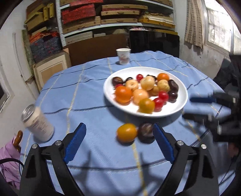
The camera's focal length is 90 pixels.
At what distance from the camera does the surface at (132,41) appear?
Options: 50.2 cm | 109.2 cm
109.2 cm
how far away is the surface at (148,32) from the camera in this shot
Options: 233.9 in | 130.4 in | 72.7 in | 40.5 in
40.5 in
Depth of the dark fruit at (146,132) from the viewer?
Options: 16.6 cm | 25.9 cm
16.6 cm
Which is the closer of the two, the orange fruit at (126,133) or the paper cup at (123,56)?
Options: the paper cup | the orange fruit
the orange fruit
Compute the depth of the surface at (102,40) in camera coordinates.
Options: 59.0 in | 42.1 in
42.1 in
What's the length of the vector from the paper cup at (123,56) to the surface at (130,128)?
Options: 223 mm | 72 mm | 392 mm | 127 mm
392 mm
